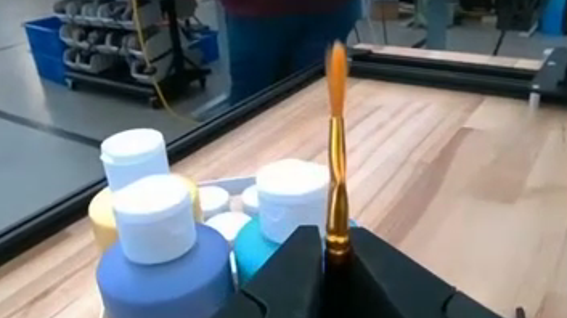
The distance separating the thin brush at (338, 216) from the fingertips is 0.012 metres.
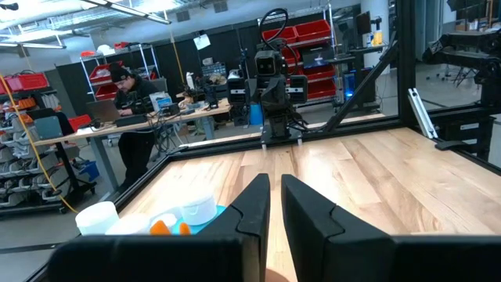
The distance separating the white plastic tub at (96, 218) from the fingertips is 0.160 metres.
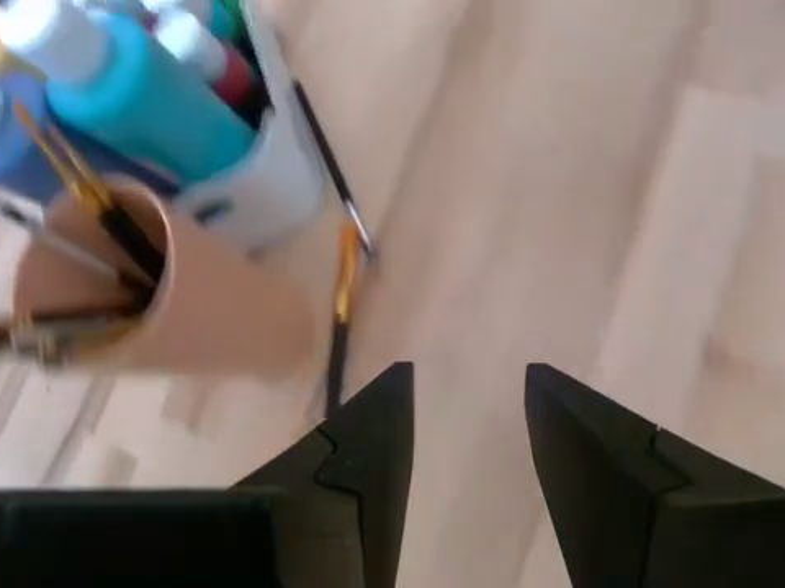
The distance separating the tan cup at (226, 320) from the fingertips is 0.151 metres.
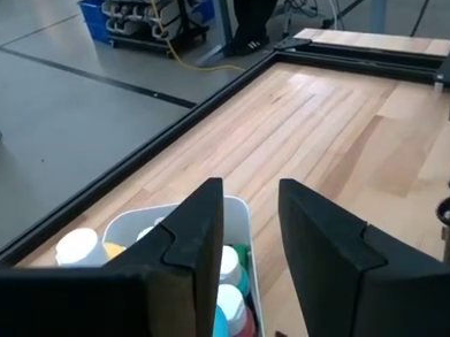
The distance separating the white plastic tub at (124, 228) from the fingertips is 0.288 metres.
